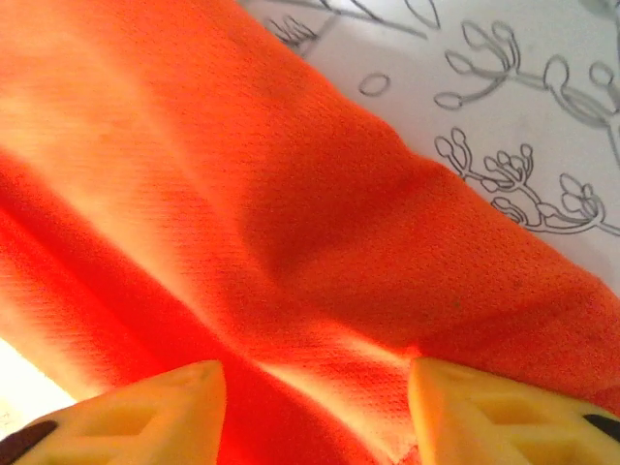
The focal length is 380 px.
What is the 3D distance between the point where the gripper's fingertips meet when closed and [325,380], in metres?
0.014

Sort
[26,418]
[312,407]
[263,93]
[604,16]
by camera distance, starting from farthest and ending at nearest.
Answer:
[26,418] → [312,407] → [263,93] → [604,16]

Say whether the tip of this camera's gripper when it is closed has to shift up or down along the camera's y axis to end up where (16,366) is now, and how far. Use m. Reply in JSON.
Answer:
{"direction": "down", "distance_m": 0.020}

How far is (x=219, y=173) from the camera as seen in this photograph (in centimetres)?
9.5

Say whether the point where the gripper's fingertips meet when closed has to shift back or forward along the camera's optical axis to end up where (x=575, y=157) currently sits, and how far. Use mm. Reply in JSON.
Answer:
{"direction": "back", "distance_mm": 17}

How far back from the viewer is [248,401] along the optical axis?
116 millimetres

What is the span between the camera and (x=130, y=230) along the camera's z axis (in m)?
0.108

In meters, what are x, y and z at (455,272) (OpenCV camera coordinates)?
(0.032, 0.009, 0.086)

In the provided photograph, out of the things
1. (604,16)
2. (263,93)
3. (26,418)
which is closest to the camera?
(604,16)

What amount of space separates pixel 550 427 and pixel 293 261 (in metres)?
0.063

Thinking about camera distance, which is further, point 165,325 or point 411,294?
point 165,325

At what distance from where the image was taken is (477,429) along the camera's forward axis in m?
0.060

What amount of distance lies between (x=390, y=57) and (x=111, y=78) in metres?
0.070

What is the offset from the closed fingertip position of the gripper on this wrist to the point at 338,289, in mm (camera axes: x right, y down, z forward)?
(5, -21, 3)

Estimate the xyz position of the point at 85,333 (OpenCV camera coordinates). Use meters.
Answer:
(-0.069, 0.031, 0.113)

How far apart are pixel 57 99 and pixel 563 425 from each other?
13.6 centimetres

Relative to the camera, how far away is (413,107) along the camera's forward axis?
0.264ft

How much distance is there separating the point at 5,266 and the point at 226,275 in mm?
70

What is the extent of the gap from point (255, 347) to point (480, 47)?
9.2 cm

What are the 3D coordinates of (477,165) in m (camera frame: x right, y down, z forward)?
(0.036, -0.014, 0.081)

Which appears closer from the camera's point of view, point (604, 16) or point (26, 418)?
point (604, 16)

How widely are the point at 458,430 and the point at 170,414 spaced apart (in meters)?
0.050

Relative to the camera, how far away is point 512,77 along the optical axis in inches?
2.91

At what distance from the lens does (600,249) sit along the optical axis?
81mm

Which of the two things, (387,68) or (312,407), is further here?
(312,407)

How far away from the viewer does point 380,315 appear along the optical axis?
94 millimetres

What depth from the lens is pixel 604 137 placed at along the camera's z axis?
7.3cm
